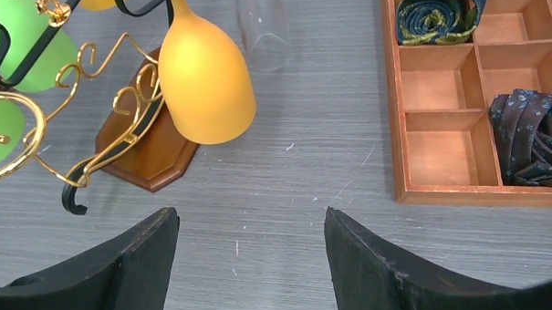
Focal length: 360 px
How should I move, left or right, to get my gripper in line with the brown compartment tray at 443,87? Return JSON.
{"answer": "right"}
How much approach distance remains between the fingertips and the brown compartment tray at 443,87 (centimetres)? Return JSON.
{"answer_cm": 27.3}
